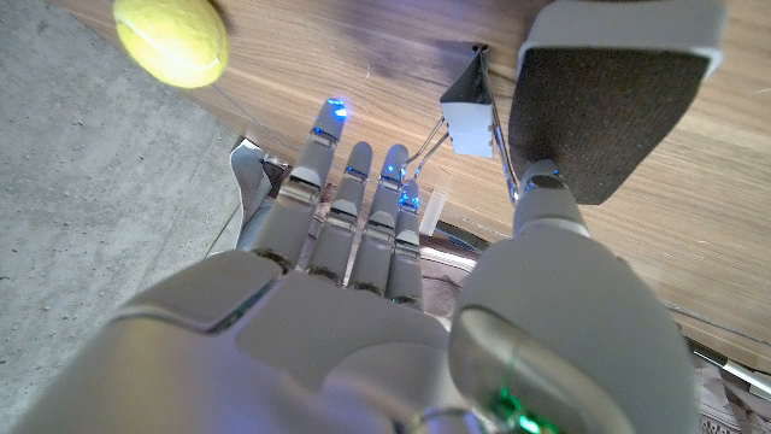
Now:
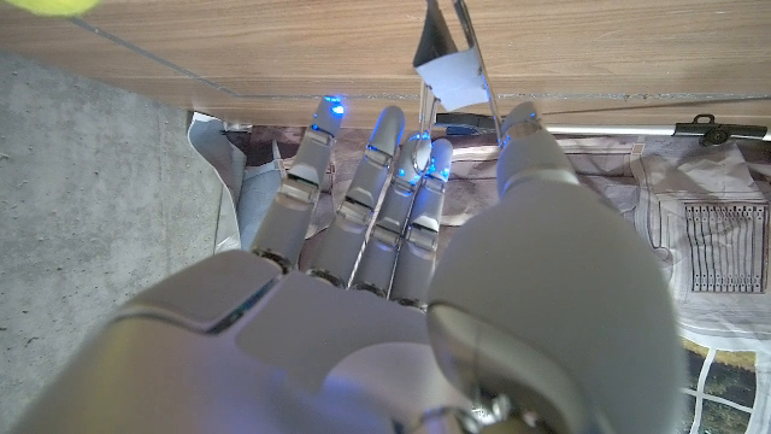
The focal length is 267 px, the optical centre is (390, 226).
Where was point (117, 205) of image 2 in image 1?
[143, 189]
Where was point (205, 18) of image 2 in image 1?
[277, 98]
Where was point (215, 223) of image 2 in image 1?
[217, 233]
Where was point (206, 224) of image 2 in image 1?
[210, 231]
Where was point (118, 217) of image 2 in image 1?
[139, 199]
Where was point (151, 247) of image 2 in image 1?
[152, 234]
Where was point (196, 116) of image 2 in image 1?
[245, 142]
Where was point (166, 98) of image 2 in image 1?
[227, 122]
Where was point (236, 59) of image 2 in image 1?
[291, 126]
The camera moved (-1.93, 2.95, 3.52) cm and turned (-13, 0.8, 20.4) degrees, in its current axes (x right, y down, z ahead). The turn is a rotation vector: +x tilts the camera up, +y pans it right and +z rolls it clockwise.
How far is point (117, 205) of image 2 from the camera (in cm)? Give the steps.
Match in image 1: (143, 189)
Lens distortion: small
Corrected for the turn = (143, 189) rotated by (13, -0.8, -20.4) degrees = (123, 220)
Shift in y = 220 − 205 = 15 px
Pixels from centre = 220 − 226 = -6 px
Depth = (focal length × move down − pixels from centre × move ahead) / shift = (267 × 2.95 − (-6) × 3.52) / 15 = (787.65 − (-21.12)) / 15 = 808.77 / 15 = 53.9 cm
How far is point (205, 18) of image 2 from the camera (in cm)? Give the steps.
Match in image 1: (277, 98)
Lens distortion: small, but non-square pixels can throw off triangulation
Estimated depth ≈ 26.4 cm
